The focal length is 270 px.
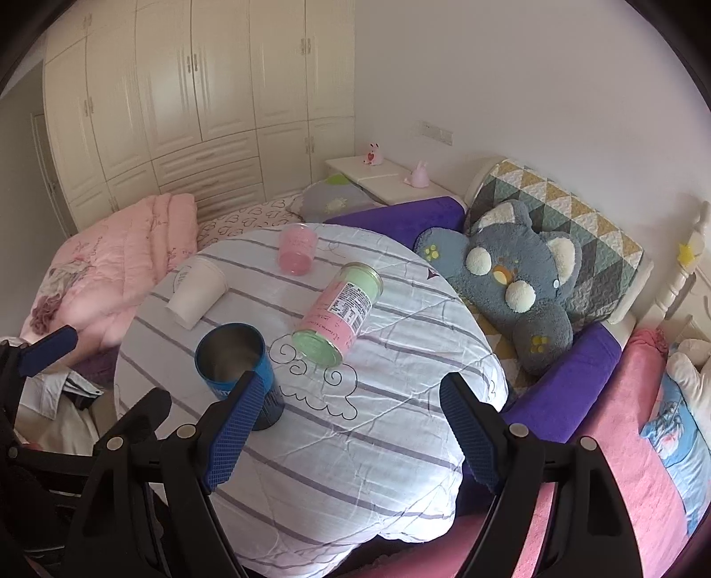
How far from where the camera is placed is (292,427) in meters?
0.27

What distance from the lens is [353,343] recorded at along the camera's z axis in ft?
1.04

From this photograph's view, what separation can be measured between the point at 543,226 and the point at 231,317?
2.969 ft

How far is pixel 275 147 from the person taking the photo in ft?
5.69

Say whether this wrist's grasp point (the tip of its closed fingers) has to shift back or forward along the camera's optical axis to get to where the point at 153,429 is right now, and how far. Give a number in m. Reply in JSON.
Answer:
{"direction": "back", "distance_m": 0.039}

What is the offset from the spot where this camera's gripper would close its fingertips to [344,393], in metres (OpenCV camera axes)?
(-0.008, 0.065, 0.171)

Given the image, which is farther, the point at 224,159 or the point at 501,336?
the point at 224,159

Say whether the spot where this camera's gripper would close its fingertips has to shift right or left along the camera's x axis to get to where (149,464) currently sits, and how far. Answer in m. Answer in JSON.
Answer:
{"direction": "left", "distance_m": 0.063}

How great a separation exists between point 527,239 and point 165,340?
0.90 meters

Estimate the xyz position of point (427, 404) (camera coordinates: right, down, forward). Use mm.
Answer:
(88, 113, 287)

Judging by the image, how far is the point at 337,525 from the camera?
0.644 feet

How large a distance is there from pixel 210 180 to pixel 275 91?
0.80 meters

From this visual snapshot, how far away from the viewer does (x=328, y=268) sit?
1.498 ft

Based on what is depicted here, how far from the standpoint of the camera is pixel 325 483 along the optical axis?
226 mm

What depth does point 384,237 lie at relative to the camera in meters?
0.53

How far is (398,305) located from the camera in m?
0.40

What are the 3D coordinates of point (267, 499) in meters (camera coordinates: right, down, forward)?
(-0.081, 0.191, 0.210)

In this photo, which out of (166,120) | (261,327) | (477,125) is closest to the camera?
(261,327)

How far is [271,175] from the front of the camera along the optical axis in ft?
6.14

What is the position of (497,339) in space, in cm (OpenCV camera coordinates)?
(44.1, 10.6, 73.6)

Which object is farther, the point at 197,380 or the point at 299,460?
the point at 197,380

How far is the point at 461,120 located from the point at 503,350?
3.507ft

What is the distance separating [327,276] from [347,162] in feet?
4.96

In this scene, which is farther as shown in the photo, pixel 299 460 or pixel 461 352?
pixel 461 352

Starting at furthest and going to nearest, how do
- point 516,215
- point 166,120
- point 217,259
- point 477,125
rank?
point 166,120 > point 477,125 > point 516,215 > point 217,259

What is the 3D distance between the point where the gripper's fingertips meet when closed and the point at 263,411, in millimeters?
155

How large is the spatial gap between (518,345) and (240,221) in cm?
149.5
